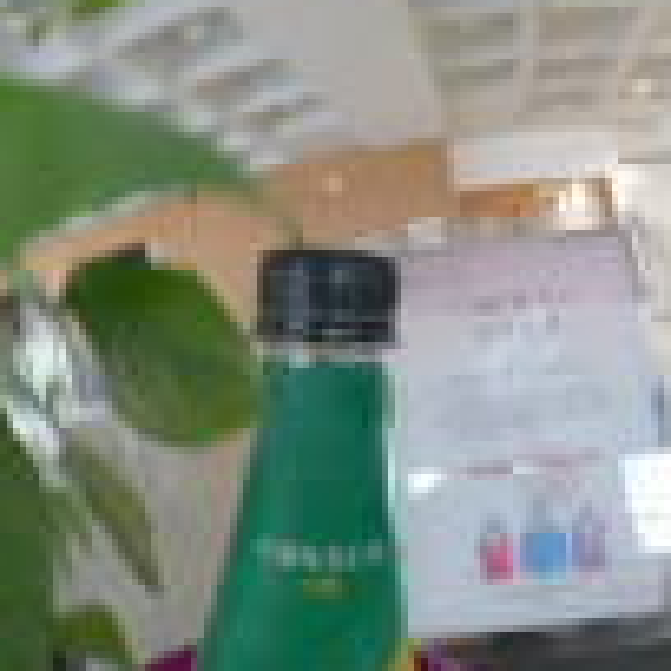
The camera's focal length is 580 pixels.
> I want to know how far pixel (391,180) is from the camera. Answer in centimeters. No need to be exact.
739 centimeters.
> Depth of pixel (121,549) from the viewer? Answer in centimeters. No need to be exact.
47 centimeters.
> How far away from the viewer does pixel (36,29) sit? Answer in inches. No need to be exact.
18 inches.
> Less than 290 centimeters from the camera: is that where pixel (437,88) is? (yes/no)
No.
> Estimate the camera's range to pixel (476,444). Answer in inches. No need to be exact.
16 inches.
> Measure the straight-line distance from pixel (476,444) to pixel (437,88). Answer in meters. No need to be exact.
5.82 meters.
